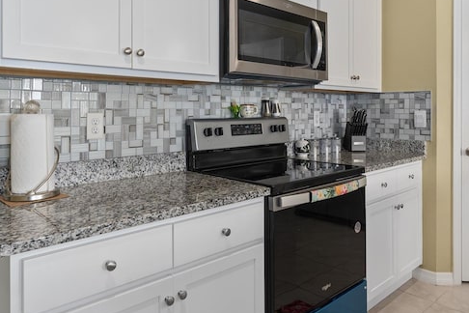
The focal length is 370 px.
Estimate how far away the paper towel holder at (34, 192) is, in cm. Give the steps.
Opposite edges: (3, 195), (59, 195)
Actual size: about 19.2 cm
Size in the image = 59 - 3 = 56 px
Depth = focal length * actual size / size in the image = 370 * 19.2 / 56 = 126.9 cm
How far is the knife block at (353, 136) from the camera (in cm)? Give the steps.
Opposite edges: (354, 122), (354, 151)
Actual size: about 22.0 cm
Size in the image = 151 - 122 = 29 px
Depth = focal length * actual size / size in the image = 370 * 22.0 / 29 = 280.7 cm
